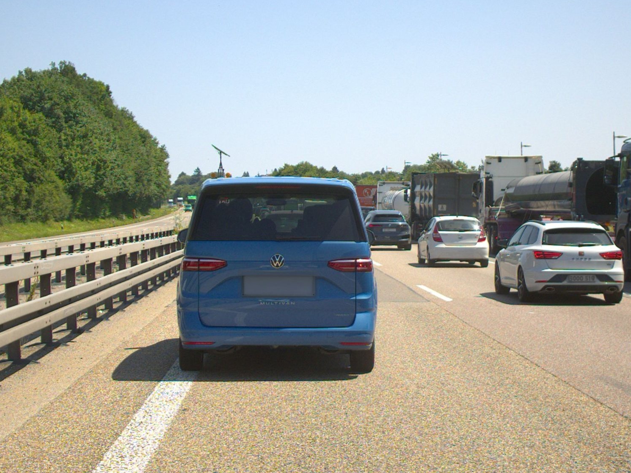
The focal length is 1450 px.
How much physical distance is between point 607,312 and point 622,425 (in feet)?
40.7

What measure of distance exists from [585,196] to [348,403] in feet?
102

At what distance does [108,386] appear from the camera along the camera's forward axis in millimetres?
12778

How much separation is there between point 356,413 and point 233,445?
1.89 metres

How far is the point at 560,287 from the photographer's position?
79.4ft

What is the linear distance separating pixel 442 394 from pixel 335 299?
133cm

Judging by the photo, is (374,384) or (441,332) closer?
(374,384)

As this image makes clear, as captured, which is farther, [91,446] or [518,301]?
[518,301]

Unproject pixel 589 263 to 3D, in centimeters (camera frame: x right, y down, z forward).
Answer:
(455, 45, 2411)

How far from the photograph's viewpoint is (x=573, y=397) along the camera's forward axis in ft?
40.2

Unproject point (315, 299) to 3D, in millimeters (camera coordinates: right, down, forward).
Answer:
(4, 558, 12979)

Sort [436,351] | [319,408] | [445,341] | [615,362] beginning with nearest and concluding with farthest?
[319,408] → [615,362] → [436,351] → [445,341]

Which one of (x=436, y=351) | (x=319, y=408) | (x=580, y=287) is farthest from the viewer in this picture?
(x=580, y=287)

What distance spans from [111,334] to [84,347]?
6.35ft

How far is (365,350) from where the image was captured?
13.0m

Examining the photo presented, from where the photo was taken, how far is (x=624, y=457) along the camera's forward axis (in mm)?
9222

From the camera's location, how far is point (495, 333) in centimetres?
1880

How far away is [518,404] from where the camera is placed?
11.8 meters

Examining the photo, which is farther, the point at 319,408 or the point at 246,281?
the point at 246,281

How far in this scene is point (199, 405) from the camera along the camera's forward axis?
11.7 metres

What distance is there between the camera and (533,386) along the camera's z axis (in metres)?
13.1

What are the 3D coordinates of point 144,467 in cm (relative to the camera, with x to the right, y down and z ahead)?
(-104, 140, 884)

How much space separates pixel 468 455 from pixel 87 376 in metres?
5.26
